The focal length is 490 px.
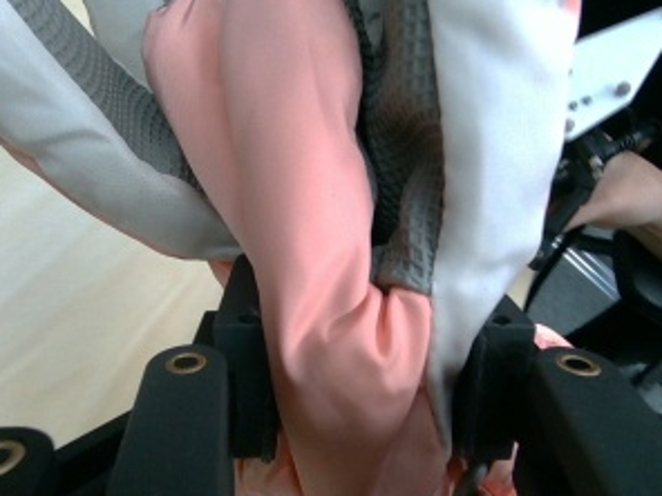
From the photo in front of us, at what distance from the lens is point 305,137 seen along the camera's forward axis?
6.9 centimetres

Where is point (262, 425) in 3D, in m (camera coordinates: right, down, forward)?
(-0.012, 0.030, 0.081)

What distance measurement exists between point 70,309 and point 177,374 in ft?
0.733

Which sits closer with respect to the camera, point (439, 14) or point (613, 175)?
point (439, 14)

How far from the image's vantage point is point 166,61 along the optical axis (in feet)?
0.249

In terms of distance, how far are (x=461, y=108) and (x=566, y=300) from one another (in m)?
1.530

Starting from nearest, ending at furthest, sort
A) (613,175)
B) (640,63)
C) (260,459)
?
(260,459) → (640,63) → (613,175)

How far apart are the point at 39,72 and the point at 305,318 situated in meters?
0.053

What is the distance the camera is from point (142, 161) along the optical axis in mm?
80

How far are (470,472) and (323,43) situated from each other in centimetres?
7.3

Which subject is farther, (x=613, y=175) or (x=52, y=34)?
(x=613, y=175)

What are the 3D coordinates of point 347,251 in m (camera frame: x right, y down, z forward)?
(0.002, 0.001, 0.071)

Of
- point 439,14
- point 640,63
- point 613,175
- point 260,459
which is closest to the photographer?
point 439,14

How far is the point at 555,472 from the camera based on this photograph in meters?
0.067

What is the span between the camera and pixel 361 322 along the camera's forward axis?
0.071 m

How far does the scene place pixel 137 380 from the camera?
0.846 ft

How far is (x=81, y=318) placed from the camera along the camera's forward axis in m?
0.256

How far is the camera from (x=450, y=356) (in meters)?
0.077

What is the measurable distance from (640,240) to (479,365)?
42.2 cm

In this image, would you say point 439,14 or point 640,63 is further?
point 640,63

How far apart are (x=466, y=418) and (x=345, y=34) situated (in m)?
0.063

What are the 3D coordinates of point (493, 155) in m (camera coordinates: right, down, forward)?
(0.022, -0.012, 0.066)

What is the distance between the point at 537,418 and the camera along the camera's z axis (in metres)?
0.072
